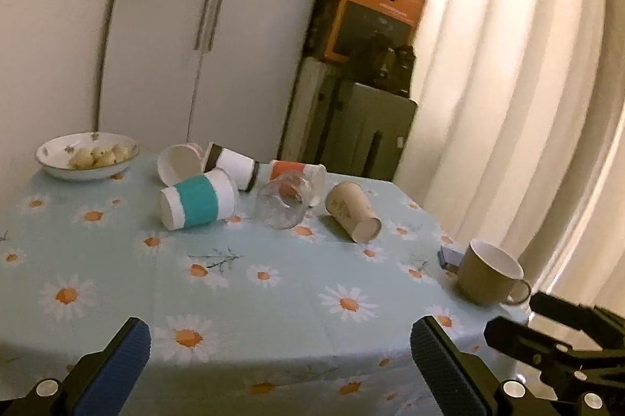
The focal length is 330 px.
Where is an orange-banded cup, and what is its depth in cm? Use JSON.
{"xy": [306, 171], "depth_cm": 53.0}
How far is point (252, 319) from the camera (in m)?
0.311
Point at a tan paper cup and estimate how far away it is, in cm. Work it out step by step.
Position in the image: (353, 213)
Endpoints: (334, 187), (375, 236)
Size in pixels = √((375 - 334)² + (236 - 187)²) = 64 px
Physical size ≈ 10.1 cm
Depth = focal length × physical size / size in pixels = 330 × 10.1 / 64 = 52.1 cm
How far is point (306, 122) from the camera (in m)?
1.550
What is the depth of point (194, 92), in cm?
151.6
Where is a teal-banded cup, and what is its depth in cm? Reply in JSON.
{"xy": [199, 206], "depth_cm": 39.9}
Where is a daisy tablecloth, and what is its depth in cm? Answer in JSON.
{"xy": [229, 300], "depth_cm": 32.6}
